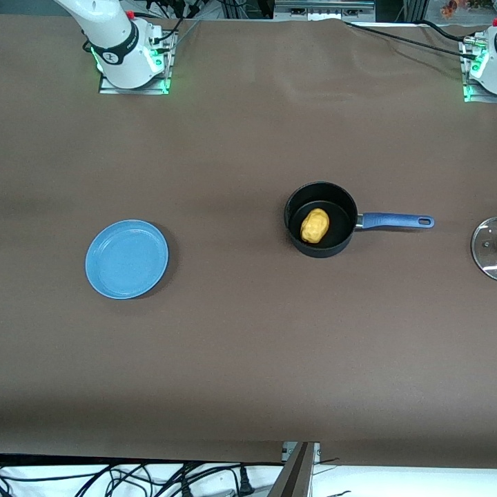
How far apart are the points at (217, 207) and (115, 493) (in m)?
0.668
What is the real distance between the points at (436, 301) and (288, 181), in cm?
47.7
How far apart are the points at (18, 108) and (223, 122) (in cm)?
57.1
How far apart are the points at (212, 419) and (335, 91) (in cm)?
89.6
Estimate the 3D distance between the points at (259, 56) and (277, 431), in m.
0.994
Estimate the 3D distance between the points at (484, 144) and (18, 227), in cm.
121.8
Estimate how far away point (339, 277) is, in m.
1.086
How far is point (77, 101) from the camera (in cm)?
124.7
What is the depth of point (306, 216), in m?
1.107
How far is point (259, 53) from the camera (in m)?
1.282
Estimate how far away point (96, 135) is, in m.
1.209
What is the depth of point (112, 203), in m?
1.151
